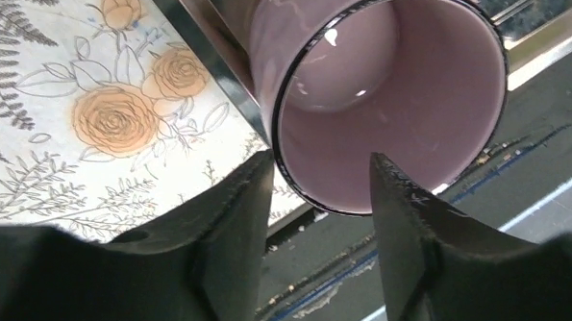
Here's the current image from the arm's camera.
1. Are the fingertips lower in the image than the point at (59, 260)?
no
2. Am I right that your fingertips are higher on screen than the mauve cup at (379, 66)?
no
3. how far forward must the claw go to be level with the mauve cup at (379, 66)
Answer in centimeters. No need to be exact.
8
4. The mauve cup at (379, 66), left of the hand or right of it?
right
